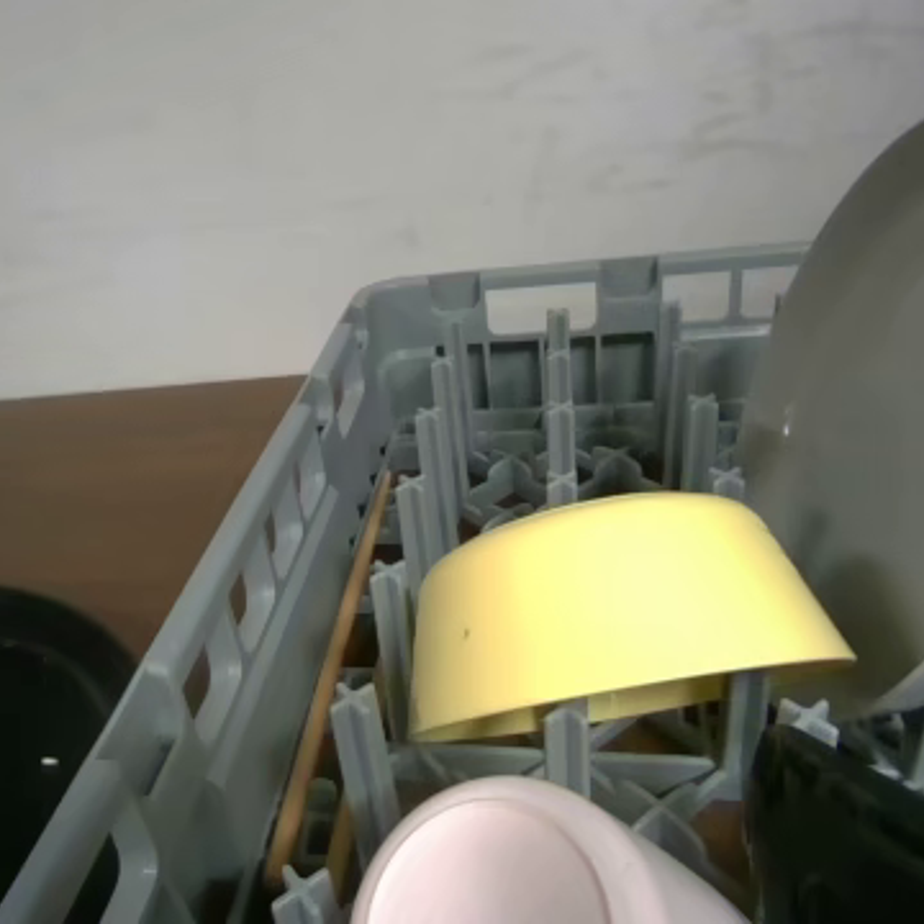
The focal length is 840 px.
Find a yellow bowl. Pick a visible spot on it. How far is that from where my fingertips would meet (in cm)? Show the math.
Where the fingertips would meet: pixel (340, 765), depth ~ 9.5 cm
Yellow bowl: pixel (624, 599), depth ~ 19.9 cm
Ahead = object depth - fingertip depth = 19.9 - 9.5 = 10.4 cm
Right of the fingertips ~ 6.8 cm
Down from the fingertips ~ -0.1 cm
Total distance = sqrt(ahead**2 + right**2 + down**2) = sqrt(10.4**2 + 6.8**2 + (-0.1)**2) = 12.4 cm
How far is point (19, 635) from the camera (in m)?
0.410
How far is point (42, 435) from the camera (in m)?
0.636
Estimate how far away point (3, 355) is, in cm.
69.2
